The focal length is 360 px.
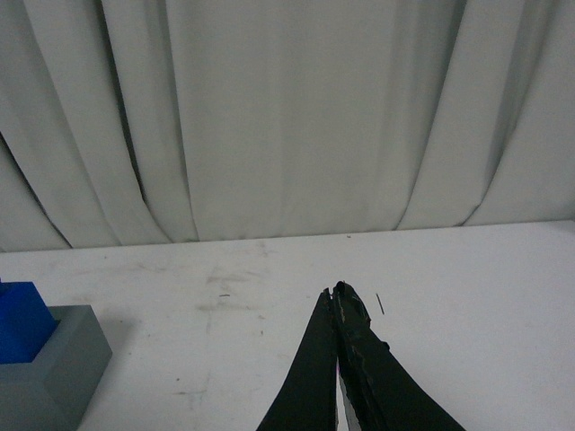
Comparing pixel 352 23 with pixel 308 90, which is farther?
pixel 308 90

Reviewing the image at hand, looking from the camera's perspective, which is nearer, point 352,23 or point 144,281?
point 352,23

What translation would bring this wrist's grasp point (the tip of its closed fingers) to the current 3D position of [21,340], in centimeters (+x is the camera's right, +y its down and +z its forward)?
(-23.7, 8.2, 20.4)

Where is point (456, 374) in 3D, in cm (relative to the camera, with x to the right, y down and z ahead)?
(18.1, 16.6, 37.9)

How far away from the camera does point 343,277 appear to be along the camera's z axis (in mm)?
520

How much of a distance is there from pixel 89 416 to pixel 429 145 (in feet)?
1.685

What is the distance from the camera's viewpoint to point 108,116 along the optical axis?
0.440 m

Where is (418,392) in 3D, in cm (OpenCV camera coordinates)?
(2.4, 3.1, 6.4)

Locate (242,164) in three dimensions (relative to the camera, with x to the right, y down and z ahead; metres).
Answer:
(-0.064, -0.077, 0.503)

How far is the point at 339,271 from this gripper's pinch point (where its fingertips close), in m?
0.440

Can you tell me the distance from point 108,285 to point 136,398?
20.6 cm

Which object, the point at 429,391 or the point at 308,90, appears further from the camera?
the point at 308,90

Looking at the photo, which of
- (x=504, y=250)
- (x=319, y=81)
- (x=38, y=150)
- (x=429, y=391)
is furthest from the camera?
(x=504, y=250)

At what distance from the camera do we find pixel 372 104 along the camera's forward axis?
0.459 m

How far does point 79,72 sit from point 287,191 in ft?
0.985

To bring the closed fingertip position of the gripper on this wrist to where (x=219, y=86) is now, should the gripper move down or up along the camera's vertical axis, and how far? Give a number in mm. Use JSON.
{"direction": "up", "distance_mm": 185}

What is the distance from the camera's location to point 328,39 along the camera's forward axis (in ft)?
1.350

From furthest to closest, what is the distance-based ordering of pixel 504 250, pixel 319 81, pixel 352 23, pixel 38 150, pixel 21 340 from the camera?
pixel 504 250, pixel 38 150, pixel 319 81, pixel 352 23, pixel 21 340

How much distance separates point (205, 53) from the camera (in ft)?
1.351

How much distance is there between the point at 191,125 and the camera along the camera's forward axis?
0.460 m

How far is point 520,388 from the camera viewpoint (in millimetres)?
364

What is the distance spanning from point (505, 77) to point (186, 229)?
1.633ft

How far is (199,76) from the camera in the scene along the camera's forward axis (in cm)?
42.6

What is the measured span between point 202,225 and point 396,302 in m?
0.315

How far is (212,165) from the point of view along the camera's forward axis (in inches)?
19.67

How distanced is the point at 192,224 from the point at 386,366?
21.02 inches

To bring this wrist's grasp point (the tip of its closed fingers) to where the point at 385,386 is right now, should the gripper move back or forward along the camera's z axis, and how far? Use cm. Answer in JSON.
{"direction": "back", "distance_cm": 3.5}
